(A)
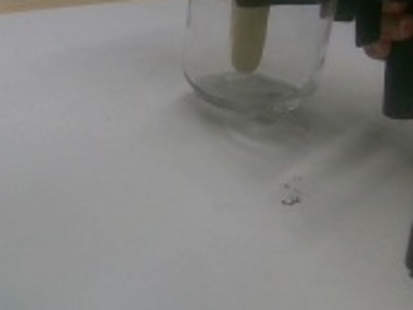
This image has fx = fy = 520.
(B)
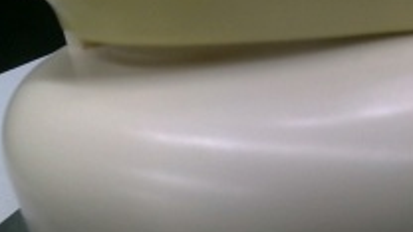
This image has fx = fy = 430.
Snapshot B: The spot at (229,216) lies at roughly 44 millimetres from the camera.
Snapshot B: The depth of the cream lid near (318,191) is 43 millimetres.
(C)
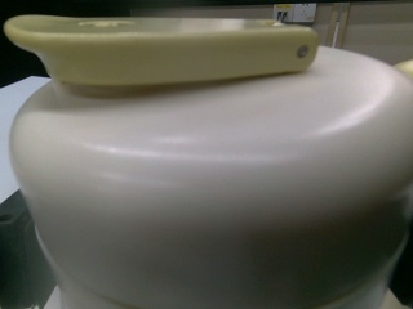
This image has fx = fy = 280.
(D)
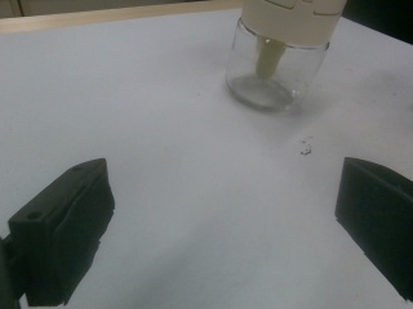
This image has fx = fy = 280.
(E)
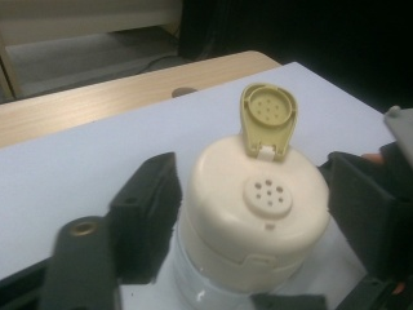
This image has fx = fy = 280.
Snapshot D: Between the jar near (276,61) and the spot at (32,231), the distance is 226 millimetres.
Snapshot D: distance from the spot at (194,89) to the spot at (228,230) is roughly 160 millimetres
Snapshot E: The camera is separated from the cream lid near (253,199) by 128 millimetres.
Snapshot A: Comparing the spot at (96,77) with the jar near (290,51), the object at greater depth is the spot at (96,77).
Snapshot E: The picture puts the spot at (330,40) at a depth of 707 millimetres.
